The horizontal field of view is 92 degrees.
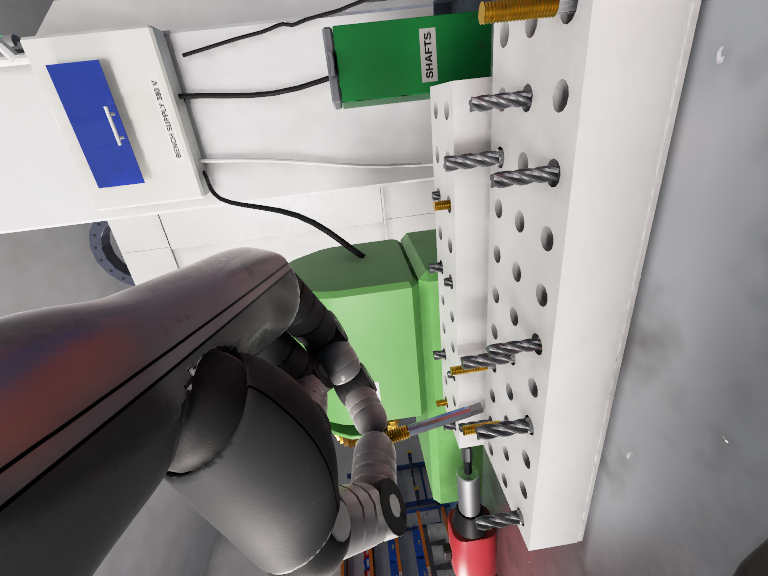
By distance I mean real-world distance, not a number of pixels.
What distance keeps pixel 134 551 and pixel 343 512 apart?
6323 millimetres

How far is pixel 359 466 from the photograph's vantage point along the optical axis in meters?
0.183

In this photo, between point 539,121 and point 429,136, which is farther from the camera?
point 429,136

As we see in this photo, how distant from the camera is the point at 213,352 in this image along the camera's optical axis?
10.2 cm

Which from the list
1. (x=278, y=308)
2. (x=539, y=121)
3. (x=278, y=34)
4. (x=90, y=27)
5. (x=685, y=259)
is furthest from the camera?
(x=90, y=27)

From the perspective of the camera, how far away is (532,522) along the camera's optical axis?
27.9cm

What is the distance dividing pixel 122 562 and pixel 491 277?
613.4cm

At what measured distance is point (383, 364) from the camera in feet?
1.843

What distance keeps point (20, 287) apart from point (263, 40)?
4.233 meters

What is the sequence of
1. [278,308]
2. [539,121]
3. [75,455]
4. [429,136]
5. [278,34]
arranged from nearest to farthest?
[75,455] → [278,308] → [539,121] → [278,34] → [429,136]

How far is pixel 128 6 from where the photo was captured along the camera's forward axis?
1.404 m

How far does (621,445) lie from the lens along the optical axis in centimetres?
23.2

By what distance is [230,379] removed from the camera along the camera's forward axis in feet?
0.316

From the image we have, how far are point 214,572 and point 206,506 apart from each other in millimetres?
8213

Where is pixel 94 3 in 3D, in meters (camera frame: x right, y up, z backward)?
(-1.081, 1.062, -1.390)

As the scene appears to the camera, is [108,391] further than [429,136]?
No

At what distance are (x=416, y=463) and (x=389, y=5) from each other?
25.360ft

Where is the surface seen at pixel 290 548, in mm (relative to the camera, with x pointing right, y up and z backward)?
(-28, -77, -110)

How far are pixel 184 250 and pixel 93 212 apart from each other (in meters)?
0.814

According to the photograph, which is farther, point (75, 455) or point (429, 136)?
point (429, 136)

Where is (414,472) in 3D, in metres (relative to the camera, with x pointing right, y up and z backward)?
(0.616, -3.727, -7.519)

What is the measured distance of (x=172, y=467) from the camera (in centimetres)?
9.1

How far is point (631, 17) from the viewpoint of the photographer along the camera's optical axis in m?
0.143
